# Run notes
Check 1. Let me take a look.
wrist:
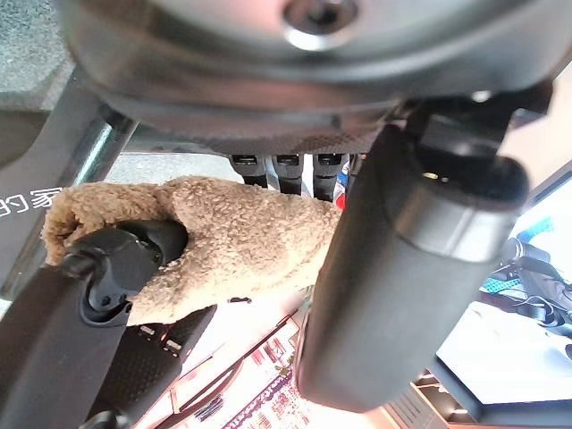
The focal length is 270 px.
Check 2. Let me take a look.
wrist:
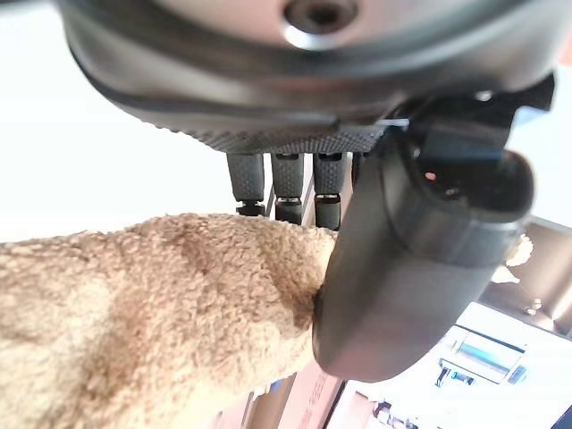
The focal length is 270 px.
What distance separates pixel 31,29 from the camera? 184 mm.
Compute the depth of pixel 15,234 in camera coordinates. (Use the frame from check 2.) 234 mm.
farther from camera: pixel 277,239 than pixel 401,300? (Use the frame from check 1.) Yes.
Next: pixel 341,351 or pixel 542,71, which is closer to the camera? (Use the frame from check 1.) Pixel 542,71.
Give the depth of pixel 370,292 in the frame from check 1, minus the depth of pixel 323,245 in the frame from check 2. -53 mm.
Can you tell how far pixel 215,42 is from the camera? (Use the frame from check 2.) 49 mm.
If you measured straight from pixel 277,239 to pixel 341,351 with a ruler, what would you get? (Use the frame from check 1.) 47 mm.
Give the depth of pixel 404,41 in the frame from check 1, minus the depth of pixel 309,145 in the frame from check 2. -38 mm.
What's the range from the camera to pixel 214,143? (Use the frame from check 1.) 73 mm.
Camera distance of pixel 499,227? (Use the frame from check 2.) 57 mm.
